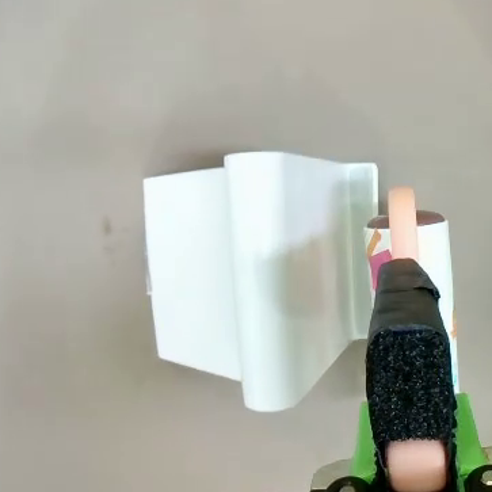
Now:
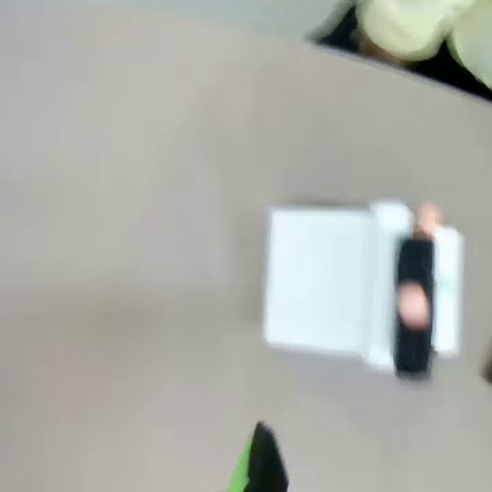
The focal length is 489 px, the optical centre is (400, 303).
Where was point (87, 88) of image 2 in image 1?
out of view
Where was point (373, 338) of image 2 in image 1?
[254, 371]
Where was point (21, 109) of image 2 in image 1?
out of view
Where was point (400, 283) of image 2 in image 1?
moved
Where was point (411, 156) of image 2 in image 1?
[352, 73]
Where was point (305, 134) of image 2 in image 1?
[183, 71]
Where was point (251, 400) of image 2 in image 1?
[158, 431]
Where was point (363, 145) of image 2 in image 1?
[274, 69]
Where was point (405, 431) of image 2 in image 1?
hidden
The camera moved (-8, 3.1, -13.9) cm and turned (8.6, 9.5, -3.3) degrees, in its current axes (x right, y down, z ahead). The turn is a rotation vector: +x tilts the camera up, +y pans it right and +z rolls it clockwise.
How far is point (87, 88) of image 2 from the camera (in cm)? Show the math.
In image 1: out of view, so can't triangulate
Estimated depth ~ 27.7 cm
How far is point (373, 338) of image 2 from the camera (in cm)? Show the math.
In image 1: (254, 371)
Lens distortion: small
Corrected for the turn = (254, 371) rotated by (-8.6, -9.5, 3.3) degrees = (147, 444)
Disparity in x = 147 - 373 = -226 px
Pixels from centre = 147 - 400 = -253 px
Depth = (focal length * move right - pixels from centre * move ahead) / disparity = (489 * (-8) - (-253) * (-13.9)) / (-226) = (-3912 - 3516.7) / (-226) = -7428.7 / (-226) = 32.9 cm
